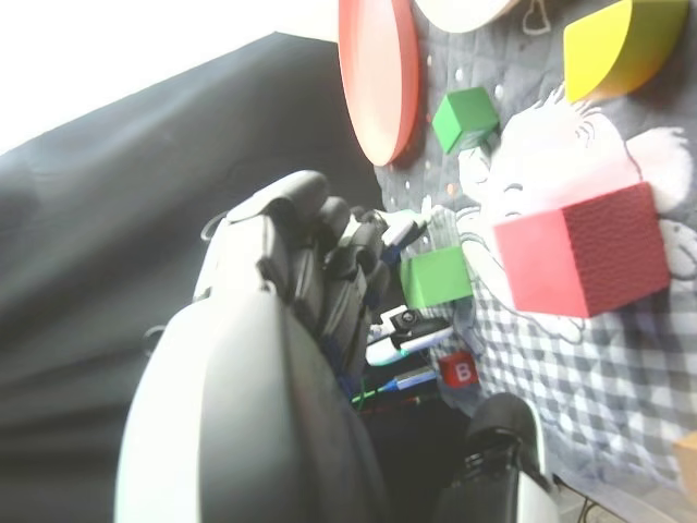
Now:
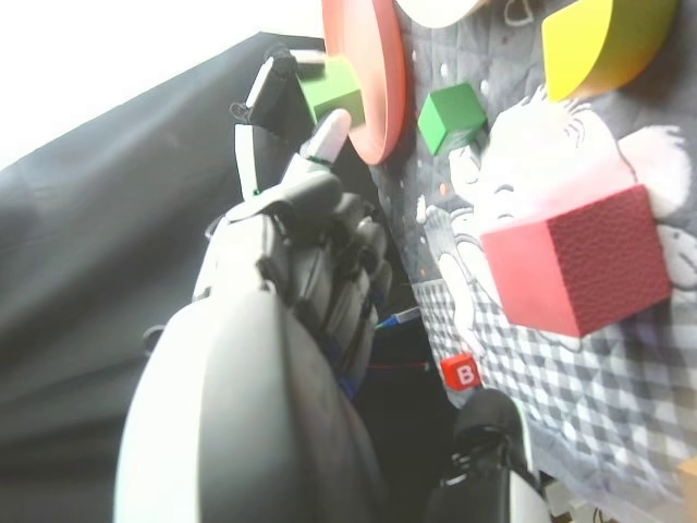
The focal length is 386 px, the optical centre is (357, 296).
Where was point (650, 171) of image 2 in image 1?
[655, 170]
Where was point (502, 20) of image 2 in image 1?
[520, 28]
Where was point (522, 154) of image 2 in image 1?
[532, 154]
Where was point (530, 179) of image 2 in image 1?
[539, 178]
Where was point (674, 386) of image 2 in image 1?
[671, 371]
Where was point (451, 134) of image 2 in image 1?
[465, 134]
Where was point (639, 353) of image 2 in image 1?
[638, 341]
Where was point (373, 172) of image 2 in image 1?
[378, 174]
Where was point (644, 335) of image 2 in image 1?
[643, 323]
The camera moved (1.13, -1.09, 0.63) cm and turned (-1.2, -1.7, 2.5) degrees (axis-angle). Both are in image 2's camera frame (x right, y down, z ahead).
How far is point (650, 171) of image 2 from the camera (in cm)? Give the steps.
In image 1: (655, 170)
Lens distortion: too large to triangulate
Depth by eye ≈ 10.8 cm
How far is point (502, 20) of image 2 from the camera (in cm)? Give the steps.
In image 1: (520, 28)
Lens distortion: too large to triangulate
Depth by eye ≈ 14.6 cm
